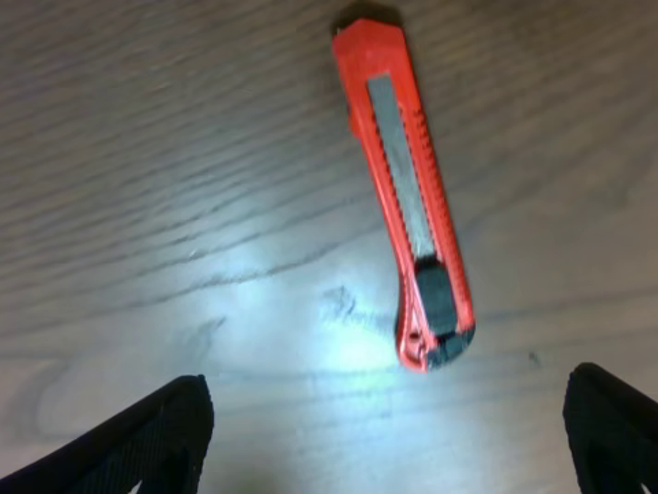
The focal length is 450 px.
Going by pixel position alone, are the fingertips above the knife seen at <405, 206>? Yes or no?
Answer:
no
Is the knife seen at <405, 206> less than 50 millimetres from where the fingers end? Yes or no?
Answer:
no
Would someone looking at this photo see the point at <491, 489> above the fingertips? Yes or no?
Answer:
no
